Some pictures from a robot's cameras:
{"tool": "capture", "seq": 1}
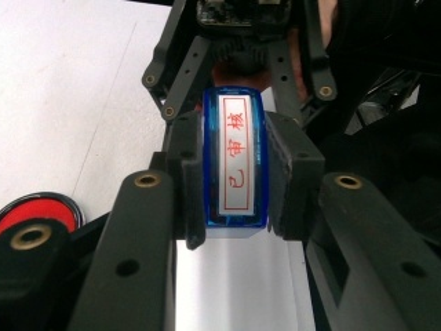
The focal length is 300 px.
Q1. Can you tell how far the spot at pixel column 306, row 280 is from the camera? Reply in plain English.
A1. Close to 239 millimetres.

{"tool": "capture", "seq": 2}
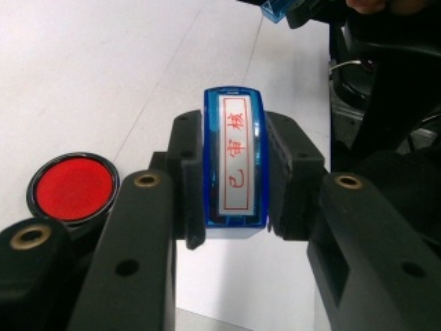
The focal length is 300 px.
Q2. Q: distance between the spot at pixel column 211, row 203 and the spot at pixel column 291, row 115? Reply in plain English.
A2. I'd say 270 millimetres.

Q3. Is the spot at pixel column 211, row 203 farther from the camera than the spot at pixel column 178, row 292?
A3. Nope.

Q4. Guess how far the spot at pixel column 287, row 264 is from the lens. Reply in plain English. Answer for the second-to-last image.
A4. That's 245 millimetres.

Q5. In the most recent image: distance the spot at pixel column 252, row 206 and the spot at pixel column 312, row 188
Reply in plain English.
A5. 18 millimetres

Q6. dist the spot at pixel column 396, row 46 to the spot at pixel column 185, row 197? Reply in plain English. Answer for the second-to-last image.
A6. About 336 millimetres apart.

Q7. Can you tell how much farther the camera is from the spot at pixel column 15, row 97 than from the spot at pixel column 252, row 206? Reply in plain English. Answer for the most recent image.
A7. About 191 millimetres.

